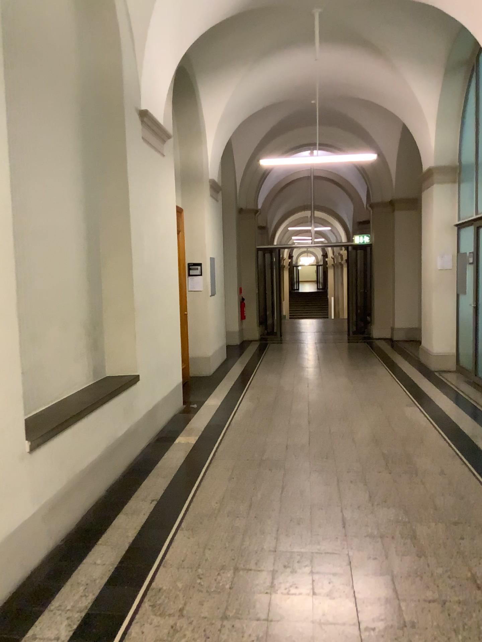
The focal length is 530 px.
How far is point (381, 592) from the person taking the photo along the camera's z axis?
2.57m

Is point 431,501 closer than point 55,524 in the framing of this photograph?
No

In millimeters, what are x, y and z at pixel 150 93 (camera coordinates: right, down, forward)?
(-828, -2052, 4938)

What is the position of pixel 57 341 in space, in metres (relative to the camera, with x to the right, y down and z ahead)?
(-1.25, 0.19, 3.67)

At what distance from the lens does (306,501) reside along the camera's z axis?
358cm

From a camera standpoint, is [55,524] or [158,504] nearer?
[55,524]

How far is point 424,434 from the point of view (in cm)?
490

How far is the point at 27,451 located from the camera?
111 inches

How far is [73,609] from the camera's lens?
2.49 metres

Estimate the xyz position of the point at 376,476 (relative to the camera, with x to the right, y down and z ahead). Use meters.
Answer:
(1.02, 1.21, 3.96)

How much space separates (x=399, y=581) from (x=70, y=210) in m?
3.23

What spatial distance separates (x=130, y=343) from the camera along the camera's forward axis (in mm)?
4625

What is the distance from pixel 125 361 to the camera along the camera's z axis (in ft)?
15.1

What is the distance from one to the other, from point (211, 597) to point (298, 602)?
418 millimetres

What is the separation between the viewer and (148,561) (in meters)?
2.89

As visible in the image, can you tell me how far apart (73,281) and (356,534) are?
2.63 m

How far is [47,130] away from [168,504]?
8.67 feet

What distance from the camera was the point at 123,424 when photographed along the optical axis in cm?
437

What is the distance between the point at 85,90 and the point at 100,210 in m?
0.97

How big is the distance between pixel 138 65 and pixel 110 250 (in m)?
1.66
